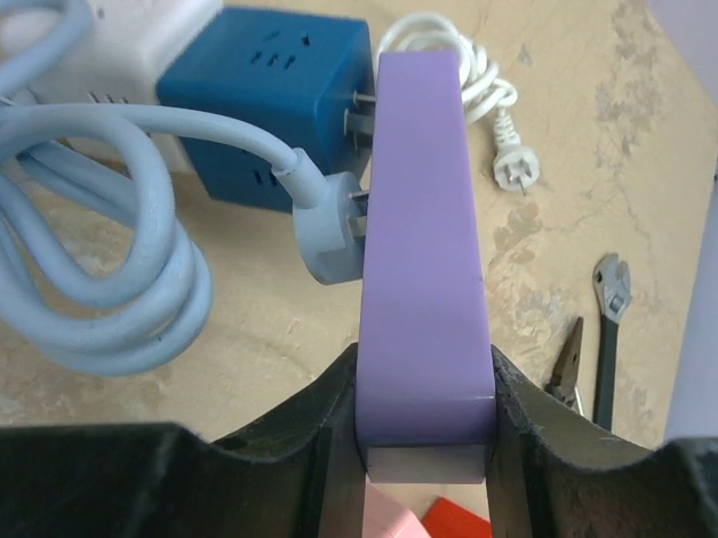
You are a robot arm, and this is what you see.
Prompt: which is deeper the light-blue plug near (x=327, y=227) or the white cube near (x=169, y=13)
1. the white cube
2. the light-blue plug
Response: 1

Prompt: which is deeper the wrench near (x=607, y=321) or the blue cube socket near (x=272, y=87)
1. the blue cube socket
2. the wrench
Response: 2

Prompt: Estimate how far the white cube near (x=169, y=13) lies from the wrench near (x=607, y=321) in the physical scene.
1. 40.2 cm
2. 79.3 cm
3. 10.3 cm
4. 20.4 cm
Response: 1

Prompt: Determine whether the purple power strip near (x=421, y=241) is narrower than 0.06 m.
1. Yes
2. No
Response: 1

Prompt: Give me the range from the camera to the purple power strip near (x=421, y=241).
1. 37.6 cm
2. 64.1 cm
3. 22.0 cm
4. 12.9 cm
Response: 4

